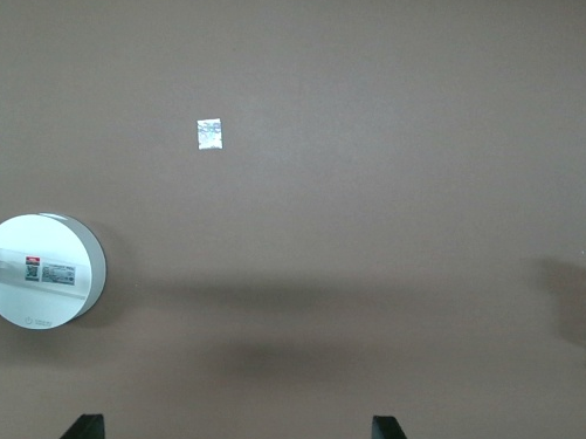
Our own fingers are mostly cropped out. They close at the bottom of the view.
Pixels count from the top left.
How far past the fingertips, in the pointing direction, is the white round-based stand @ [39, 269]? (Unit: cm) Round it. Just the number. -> 29
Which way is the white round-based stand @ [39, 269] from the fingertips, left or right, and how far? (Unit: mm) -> left 221
